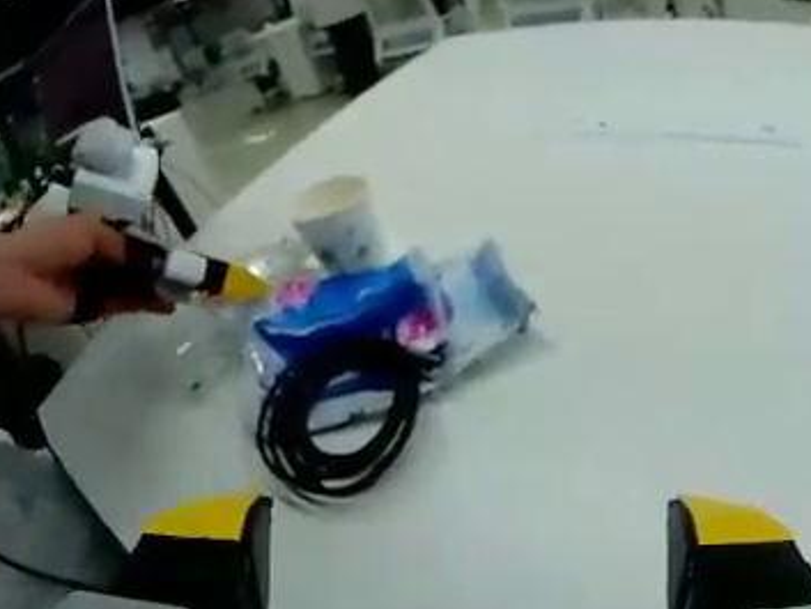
how wide would u say the white paper cup at 334,221 is
Tell me briefly.
=> The white paper cup at 334,221: about 6.1 centimeters.
